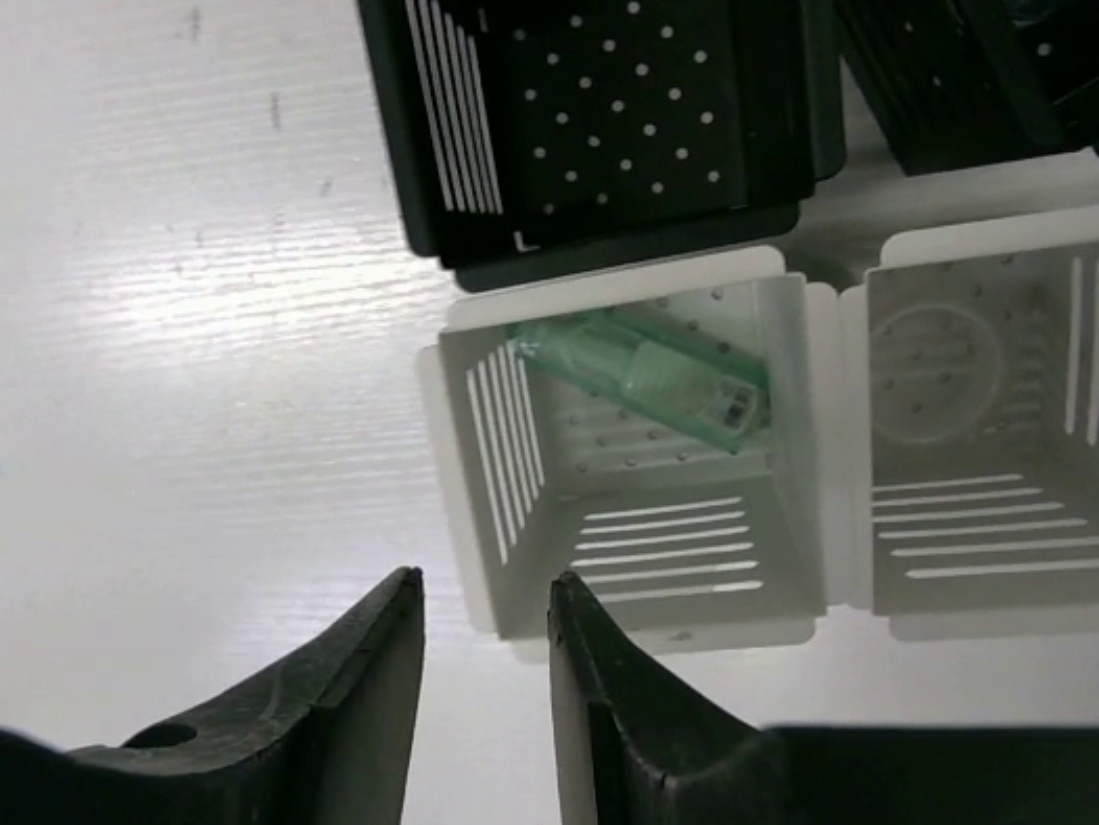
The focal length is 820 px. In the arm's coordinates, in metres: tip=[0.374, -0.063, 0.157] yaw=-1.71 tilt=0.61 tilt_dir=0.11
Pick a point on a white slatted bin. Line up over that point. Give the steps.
White slatted bin: at (703, 546)
Going straight down, the gripper lands at: (570, 429)
Offset right in the picture ≈ 0.044 m
Offset up in the picture ≈ -0.020 m
Picture right, in the arm's axes = (cos(yaw), sin(yaw)) = (cos(-1.71), sin(-1.71)) = (-0.139, -0.990)
Picture up, in the arm's axes = (-sin(yaw), cos(yaw)) = (0.990, -0.139)
Move = offset right × picture right + offset up × picture up = 0.044 × (-0.139, -0.990) + (-0.020) × (0.990, -0.139) = (-0.026, -0.041) m
Goal = tip + move = (0.374, -0.063) + (-0.026, -0.041) = (0.348, -0.104) m
Distance to move = √((-0.026)² + (-0.041)²) = 0.049 m
Lined up already (within 0.02 m)? 0.049 ≥ 0.02, so no
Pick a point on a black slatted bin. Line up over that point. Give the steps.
Black slatted bin: at (573, 128)
Going straight down, the gripper lands at: (570, 429)
Offset right in the picture ≈ 0.000 m
Offset up in the picture ≈ 0.095 m
Picture right, in the arm's axes = (cos(yaw), sin(yaw)) = (cos(-1.71), sin(-1.71)) = (-0.139, -0.990)
Picture up, in the arm's axes = (-sin(yaw), cos(yaw)) = (0.990, -0.139)
Move = offset right × picture right + offset up × picture up = 0.000 × (-0.139, -0.990) + 0.095 × (0.990, -0.139) = (0.094, -0.013) m
Goal = tip + move = (0.374, -0.063) + (0.094, -0.013) = (0.468, -0.076) m
Distance to move = √(0.094² + (-0.013)²) = 0.095 m
Lined up already (within 0.02 m)? 0.095 ≥ 0.02, so no
